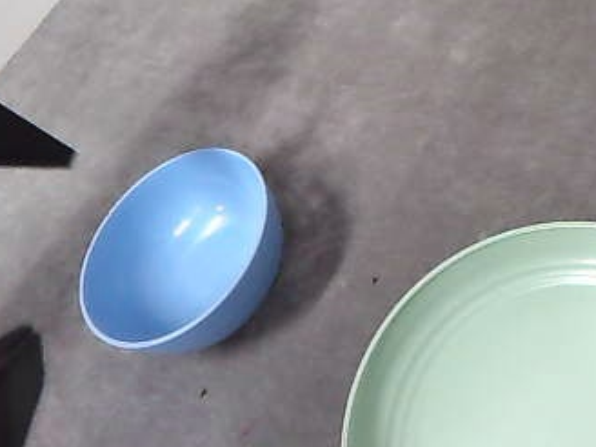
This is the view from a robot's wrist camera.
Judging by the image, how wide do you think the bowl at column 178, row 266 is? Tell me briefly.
Probably around 130 millimetres.

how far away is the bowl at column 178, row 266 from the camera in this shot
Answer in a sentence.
It's roughly 536 millimetres from the lens.

